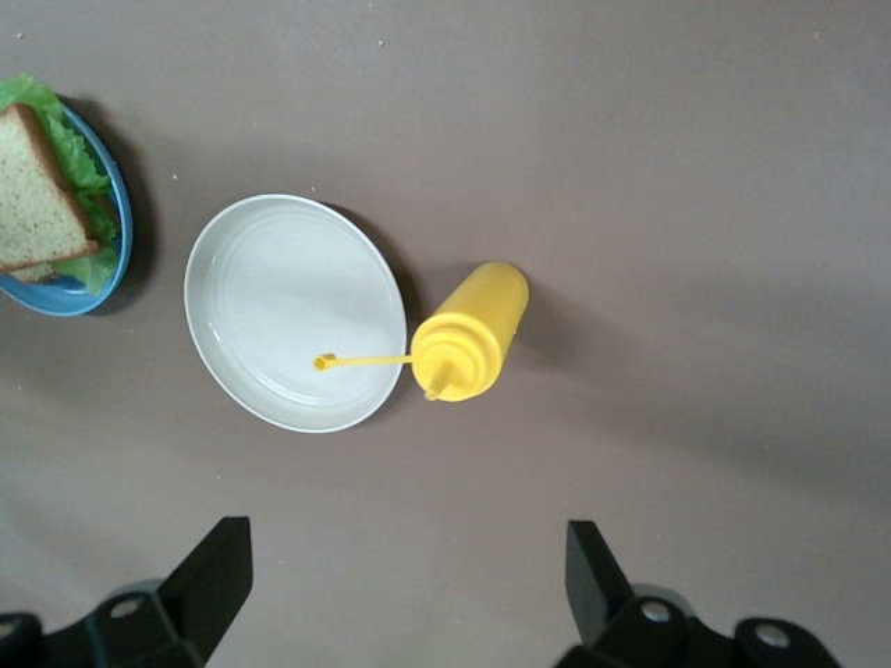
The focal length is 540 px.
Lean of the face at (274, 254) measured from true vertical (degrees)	85
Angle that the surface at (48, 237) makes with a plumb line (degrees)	84
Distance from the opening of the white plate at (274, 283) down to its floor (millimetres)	19
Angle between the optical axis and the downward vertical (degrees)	24
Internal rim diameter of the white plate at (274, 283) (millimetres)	186
